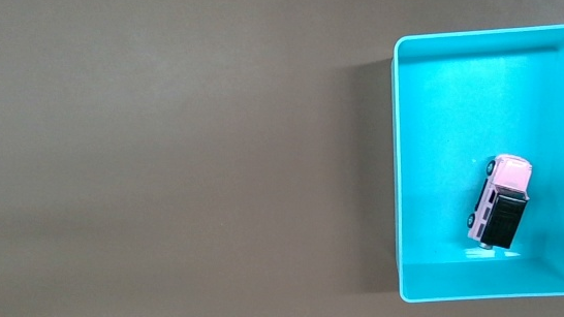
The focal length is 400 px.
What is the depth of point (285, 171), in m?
0.532
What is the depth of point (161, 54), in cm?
50.6
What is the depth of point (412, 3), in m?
0.476
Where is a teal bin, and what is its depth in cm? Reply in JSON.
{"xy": [526, 92], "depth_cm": 49.3}
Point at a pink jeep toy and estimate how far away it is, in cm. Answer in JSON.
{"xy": [494, 222], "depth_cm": 49.6}
